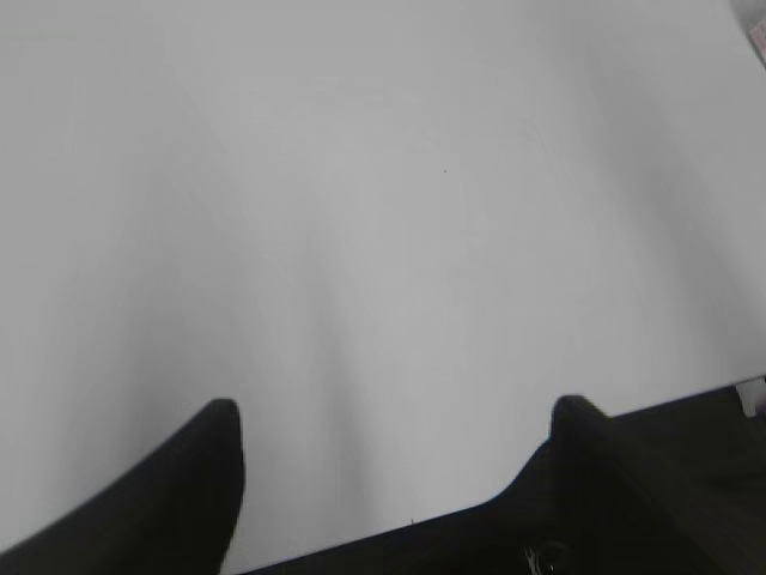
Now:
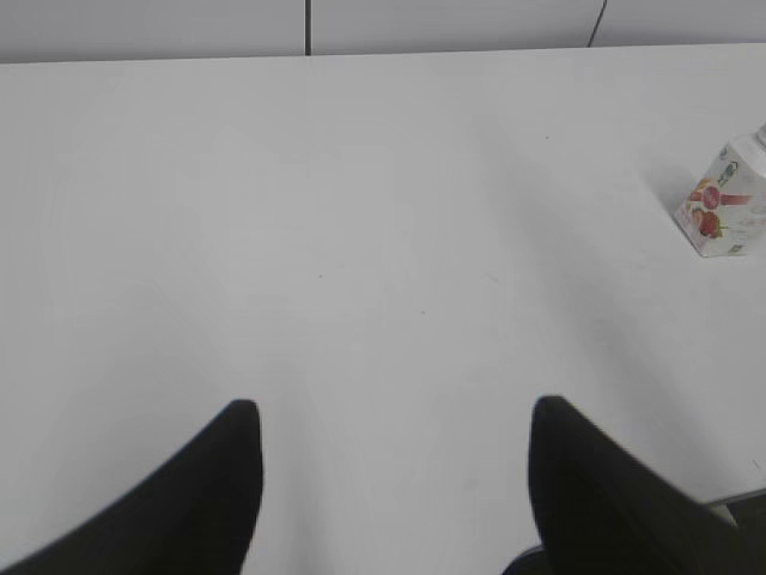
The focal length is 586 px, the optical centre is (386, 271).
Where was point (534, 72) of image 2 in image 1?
out of view
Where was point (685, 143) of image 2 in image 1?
out of view
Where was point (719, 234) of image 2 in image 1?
out of view
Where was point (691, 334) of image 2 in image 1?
out of view
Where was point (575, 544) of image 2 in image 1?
on the gripper
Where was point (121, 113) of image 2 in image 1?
out of view
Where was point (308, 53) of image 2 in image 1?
out of view
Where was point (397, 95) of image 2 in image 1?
out of view
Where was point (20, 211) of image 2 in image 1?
out of view
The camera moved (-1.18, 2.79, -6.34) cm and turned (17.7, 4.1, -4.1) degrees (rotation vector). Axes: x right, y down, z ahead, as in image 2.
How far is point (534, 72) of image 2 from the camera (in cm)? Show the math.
In image 1: out of view, so can't triangulate
Estimated depth ≈ 65.5 cm
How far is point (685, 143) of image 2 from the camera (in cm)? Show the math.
In image 1: out of view, so can't triangulate
Estimated depth ≈ 58.7 cm
